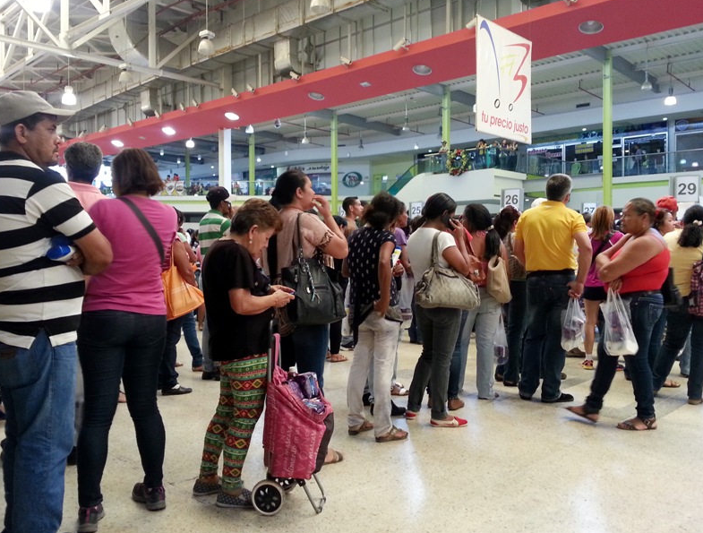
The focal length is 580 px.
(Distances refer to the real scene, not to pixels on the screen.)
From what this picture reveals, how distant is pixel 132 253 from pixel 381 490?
1.52 m

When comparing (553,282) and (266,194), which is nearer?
(553,282)

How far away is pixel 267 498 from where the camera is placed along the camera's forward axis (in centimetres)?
237

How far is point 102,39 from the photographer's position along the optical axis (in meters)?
15.0

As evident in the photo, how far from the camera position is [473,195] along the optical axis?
15.7m

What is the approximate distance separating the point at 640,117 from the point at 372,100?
8.77 metres

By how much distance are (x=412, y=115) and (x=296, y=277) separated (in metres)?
20.0

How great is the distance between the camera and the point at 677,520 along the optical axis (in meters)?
2.36

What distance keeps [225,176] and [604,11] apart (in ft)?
39.1

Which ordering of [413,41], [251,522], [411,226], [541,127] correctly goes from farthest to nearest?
[541,127] → [413,41] → [411,226] → [251,522]

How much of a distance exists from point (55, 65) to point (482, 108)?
16.3 metres

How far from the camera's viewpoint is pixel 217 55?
565 inches

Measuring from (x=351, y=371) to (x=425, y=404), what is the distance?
0.97m

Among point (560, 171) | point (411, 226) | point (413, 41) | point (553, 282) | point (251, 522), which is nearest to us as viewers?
point (251, 522)

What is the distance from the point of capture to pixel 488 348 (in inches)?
162

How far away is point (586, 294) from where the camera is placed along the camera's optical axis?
401cm

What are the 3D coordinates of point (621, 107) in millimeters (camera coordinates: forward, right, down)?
(18927, 8950, -5292)

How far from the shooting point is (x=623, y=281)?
11.6 ft

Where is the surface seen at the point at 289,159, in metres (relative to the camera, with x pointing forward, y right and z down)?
(28.05, -3.00, -5.23)

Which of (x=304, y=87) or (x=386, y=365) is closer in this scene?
(x=386, y=365)

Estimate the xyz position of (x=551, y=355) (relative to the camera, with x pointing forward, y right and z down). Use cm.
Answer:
(403, 140, 62)

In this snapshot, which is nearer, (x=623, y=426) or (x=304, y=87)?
(x=623, y=426)

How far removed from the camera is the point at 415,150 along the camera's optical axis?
24814mm
